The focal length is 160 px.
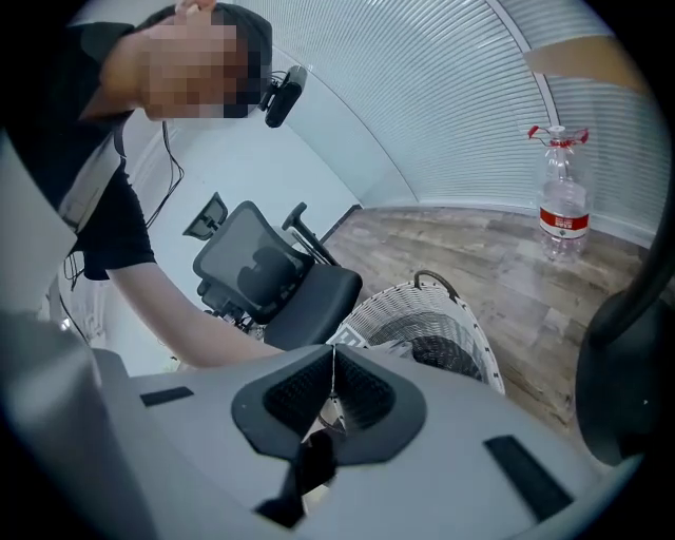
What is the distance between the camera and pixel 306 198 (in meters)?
2.30

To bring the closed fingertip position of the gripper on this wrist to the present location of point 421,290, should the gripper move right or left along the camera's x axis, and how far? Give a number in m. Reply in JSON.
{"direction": "right", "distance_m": 0.239}

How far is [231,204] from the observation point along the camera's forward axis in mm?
2068

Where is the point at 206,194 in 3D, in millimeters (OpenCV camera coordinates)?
(-1971, -1146, 1912)

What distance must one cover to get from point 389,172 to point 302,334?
4.775 feet

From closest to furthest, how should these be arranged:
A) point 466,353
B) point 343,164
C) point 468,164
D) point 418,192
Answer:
point 466,353
point 468,164
point 418,192
point 343,164

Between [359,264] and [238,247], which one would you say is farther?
[359,264]

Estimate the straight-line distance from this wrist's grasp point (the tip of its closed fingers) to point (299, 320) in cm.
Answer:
58.0

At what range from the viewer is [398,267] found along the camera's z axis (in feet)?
3.53

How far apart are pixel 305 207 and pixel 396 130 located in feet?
3.18

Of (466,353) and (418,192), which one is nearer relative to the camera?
(466,353)

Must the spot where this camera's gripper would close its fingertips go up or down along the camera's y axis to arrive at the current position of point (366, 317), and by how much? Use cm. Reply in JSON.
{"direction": "down", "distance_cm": 10.8}

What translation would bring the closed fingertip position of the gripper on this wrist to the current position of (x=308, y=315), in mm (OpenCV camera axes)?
(-98, 129, 500)

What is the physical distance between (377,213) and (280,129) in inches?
74.55

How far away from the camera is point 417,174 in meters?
1.06

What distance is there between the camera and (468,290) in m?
0.63

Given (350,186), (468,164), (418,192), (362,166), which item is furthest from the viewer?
(350,186)

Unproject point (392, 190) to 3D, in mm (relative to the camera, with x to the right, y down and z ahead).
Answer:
(580, -797, 1458)

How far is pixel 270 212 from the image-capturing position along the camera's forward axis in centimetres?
225.8

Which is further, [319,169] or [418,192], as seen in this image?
[319,169]

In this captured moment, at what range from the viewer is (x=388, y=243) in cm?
133.8

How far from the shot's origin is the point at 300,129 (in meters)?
1.65

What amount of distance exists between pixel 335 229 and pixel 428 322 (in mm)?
2293

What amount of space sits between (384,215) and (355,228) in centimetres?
46.2

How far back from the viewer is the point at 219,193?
1.97m

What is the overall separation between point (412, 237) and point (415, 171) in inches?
20.76

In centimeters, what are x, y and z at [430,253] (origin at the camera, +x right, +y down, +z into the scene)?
(61.4, -10.1, 93.2)
